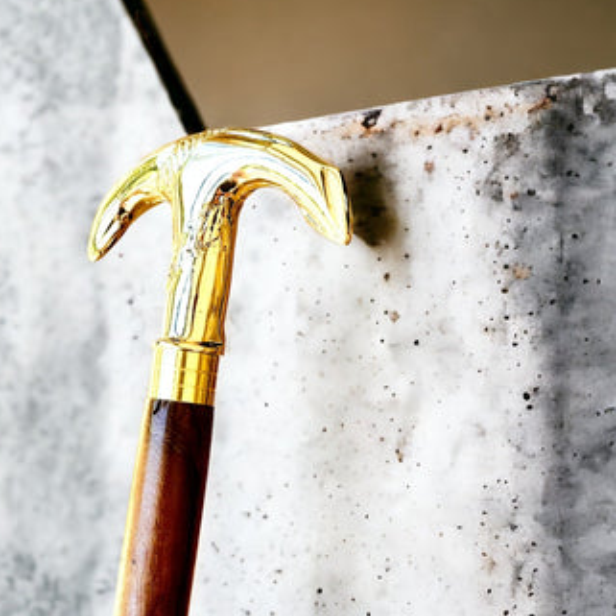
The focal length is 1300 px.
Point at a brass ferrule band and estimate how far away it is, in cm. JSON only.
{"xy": [183, 373], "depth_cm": 48.0}
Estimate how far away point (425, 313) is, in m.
0.52
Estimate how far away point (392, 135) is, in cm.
53.5
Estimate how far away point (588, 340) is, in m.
0.50
